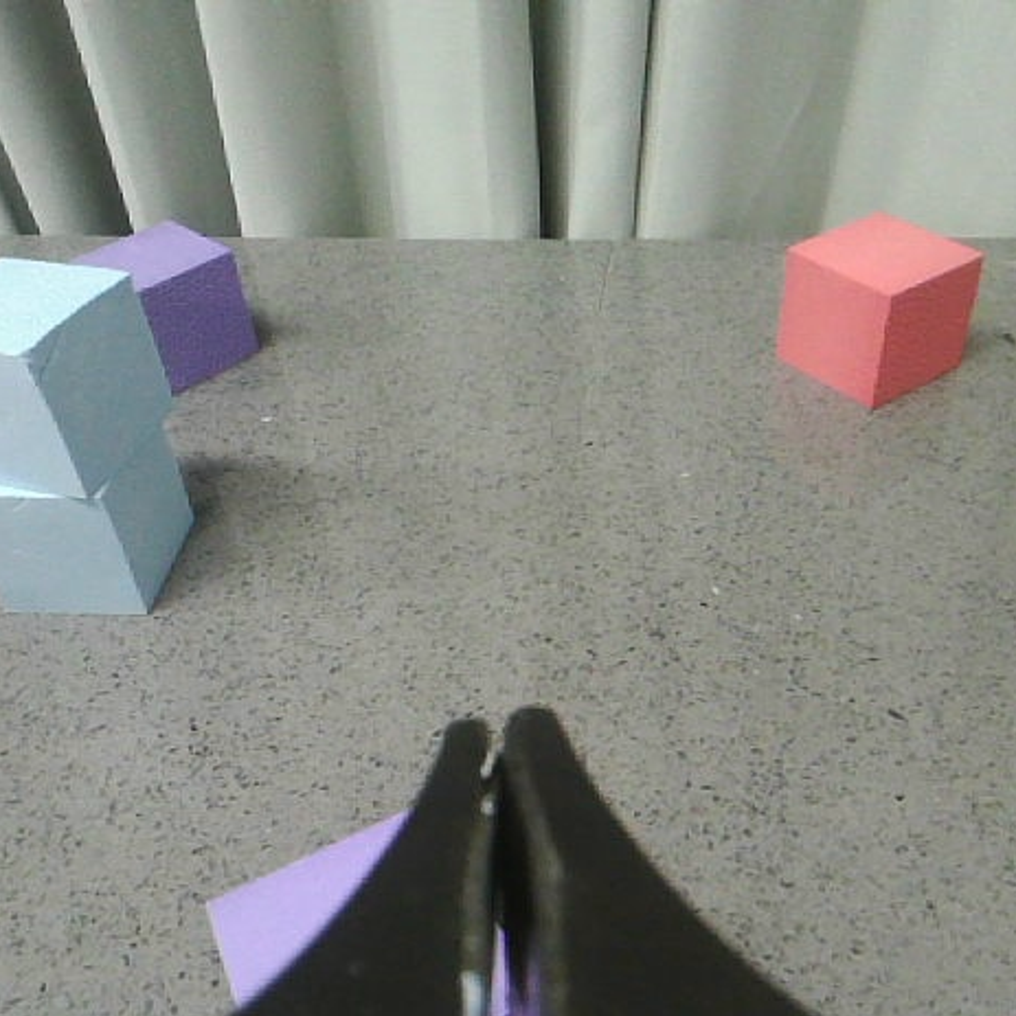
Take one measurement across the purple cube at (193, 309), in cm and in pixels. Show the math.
True size ≈ 8.2 cm
Opposite edges: (134, 233), (235, 363)
Size in pixels = sqrt((235 - 134)^2 + (363 - 233)^2) = 165 px
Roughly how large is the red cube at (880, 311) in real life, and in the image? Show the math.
True size ≈ 8.3 cm
Opposite edges: (786, 290), (966, 330)
Size in pixels = sqrt((966 - 786)^2 + (330 - 290)^2) = 184 px
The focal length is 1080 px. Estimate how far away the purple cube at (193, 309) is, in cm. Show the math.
Depth = focal length * true size / size in pixels = 1080 * 8.2 / 165 = 53.7 cm
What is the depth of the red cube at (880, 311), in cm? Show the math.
Depth = focal length * true size / size in pixels = 1080 * 8.3 / 184 = 48.7 cm
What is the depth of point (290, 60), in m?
0.643
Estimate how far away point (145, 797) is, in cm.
36.2
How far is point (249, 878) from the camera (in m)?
0.336
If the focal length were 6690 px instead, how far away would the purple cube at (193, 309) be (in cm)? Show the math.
Depth = focal length * true size / size in pixels = 6690 * 8.2 / 165 = 332.5 cm
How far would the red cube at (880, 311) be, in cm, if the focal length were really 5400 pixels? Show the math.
Depth = focal length * true size / size in pixels = 5400 * 8.3 / 184 = 243.6 cm
